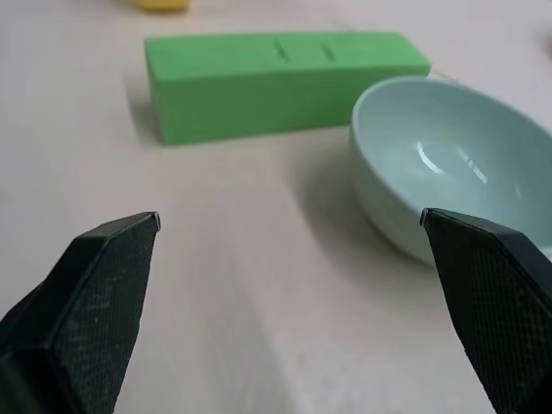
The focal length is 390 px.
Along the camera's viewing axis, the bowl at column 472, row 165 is 25.9 cm out.
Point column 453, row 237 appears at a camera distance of 8.8 cm.
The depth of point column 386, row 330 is 19.2 cm.
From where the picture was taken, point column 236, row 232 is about 21.3 cm away.
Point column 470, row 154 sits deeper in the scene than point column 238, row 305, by 7.2 cm.
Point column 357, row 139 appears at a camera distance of 18.6 cm.
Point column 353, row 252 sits 21.6 cm from the camera.
